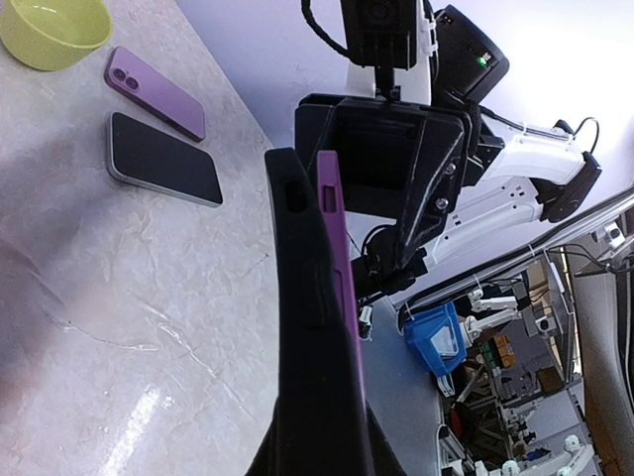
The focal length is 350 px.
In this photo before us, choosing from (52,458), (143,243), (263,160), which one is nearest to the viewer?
(52,458)

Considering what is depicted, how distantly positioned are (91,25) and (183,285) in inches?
10.41

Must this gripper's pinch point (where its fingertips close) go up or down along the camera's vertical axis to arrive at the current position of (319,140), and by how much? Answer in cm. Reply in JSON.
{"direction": "up", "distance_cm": 10.0}

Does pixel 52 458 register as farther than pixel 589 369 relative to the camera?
No

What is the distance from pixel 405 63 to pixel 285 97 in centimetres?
53.5

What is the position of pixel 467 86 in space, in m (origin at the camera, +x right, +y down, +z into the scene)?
(0.108, -0.110, 0.222)

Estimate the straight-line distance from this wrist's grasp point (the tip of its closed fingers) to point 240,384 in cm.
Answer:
21.1

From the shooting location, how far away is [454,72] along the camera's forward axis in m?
0.220

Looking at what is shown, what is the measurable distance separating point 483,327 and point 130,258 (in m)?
1.362

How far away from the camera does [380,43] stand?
0.144 m

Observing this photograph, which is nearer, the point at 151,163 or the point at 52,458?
the point at 52,458

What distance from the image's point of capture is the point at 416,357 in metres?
0.795

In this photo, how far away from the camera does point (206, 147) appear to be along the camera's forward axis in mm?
402

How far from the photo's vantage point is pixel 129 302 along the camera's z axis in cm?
21.9

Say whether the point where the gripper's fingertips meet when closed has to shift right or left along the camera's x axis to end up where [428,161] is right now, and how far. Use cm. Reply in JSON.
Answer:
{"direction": "right", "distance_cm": 5.2}

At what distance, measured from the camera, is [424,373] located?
0.799 meters

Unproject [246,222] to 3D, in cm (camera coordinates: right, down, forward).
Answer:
(-8.5, -1.9, 40.9)

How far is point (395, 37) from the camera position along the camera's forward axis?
0.140m

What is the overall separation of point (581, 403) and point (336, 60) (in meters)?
3.918

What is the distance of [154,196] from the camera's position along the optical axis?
0.944 ft

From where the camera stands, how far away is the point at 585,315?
144.39 inches

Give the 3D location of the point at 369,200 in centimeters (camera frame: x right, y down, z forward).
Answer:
(2.9, -2.1, 19.1)

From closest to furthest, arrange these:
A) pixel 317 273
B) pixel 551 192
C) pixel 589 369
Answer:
pixel 317 273
pixel 551 192
pixel 589 369

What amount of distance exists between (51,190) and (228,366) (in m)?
0.198

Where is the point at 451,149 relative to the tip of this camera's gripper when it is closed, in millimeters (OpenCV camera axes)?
(65, -95, 68)

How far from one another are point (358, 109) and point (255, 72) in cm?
53.1

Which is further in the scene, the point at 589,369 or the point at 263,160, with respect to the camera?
the point at 589,369
